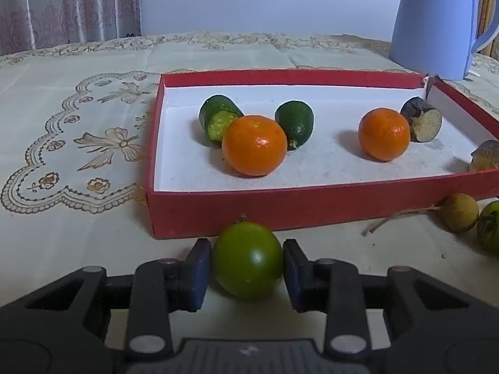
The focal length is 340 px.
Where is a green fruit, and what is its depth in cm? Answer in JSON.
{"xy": [247, 252], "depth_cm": 13.5}
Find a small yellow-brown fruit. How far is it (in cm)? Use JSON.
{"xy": [459, 211], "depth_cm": 19.3}
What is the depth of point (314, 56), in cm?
51.3
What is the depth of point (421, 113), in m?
0.282
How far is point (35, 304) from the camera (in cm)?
7.0
